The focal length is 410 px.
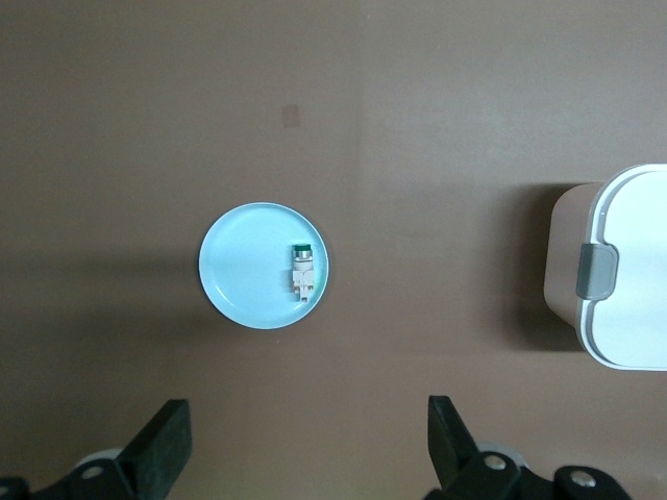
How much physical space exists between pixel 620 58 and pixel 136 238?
73.3 cm

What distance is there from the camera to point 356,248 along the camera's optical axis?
1.950ft

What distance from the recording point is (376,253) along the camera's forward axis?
596 mm

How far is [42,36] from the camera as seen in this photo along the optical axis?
1.766ft

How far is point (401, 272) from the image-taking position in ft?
1.972

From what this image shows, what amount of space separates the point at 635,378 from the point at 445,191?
0.432 metres

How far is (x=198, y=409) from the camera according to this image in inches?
24.74

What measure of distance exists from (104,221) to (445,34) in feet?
1.796

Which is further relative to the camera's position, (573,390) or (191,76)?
(573,390)

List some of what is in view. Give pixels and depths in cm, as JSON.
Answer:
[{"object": "component", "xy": [300, 271], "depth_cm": 56.4}, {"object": "box", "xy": [631, 282], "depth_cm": 45.1}]

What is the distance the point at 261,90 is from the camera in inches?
21.87

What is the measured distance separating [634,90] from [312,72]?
0.456 metres

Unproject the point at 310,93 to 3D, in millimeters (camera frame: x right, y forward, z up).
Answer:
(-37, 558, 223)

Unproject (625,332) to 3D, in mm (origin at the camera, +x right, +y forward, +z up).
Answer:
(332, 460, -90)

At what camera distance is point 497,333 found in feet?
2.032

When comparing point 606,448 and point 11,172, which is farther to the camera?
point 606,448

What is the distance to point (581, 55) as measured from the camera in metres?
0.558

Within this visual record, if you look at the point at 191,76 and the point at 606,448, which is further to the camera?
the point at 606,448
